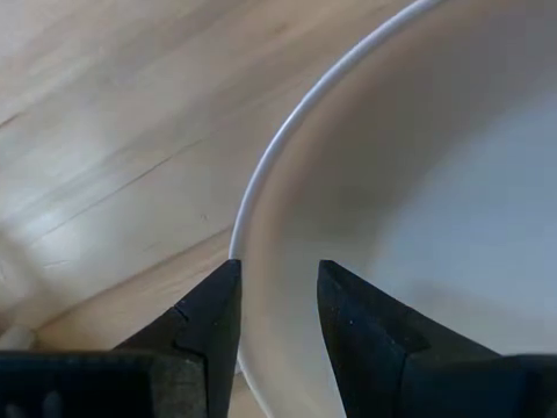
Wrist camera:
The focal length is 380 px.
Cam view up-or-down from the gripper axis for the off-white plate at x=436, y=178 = Up
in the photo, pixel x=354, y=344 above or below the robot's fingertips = Below
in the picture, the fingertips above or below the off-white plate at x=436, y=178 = Below
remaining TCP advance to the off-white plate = 11 millimetres
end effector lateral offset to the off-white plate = Right: 45 millimetres
